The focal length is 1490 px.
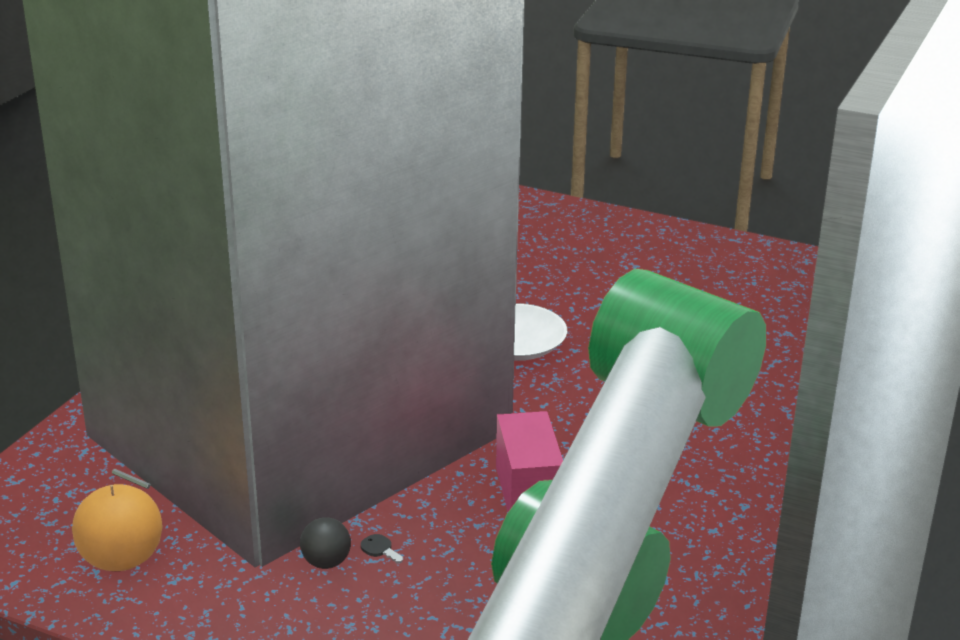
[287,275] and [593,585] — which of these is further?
[287,275]

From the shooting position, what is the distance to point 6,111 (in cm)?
397.5

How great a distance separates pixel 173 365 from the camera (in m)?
1.28

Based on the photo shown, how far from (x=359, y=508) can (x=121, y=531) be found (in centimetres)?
22.1

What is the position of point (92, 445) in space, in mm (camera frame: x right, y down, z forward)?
(-378, 123, 1460)

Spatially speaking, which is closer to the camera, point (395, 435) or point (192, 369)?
point (192, 369)

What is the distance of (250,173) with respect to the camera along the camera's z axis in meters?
1.13

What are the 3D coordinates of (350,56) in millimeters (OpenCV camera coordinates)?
(-100, -204, 1155)

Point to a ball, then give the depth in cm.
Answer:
[325,543], 127.8 cm

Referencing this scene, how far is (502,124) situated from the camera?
130.9cm

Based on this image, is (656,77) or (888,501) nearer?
(888,501)

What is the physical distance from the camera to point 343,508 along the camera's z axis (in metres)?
1.35

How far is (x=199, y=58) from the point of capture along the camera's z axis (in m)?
1.08

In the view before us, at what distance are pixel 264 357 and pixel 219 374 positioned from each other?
0.147 feet

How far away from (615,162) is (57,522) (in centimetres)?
255.4

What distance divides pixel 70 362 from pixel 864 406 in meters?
2.21

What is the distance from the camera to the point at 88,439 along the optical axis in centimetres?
146.9

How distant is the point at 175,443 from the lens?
1334 millimetres
